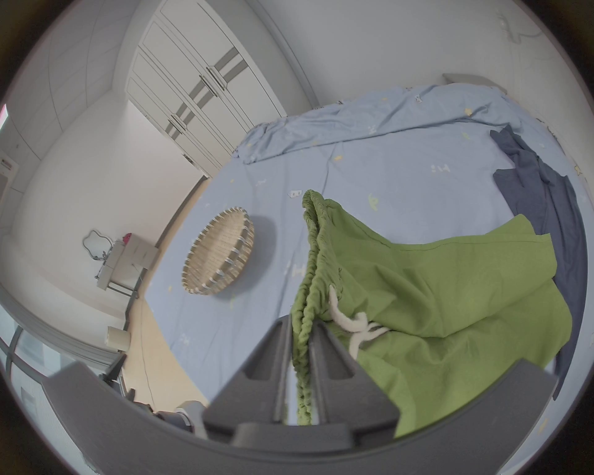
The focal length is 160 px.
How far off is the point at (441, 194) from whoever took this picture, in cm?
25.1cm.
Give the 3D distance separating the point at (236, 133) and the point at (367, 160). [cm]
133.0cm.
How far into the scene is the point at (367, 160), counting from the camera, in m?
0.409m.
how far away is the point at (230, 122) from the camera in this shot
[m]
1.136m.
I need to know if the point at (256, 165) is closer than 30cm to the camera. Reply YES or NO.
NO.
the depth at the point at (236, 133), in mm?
1244mm.
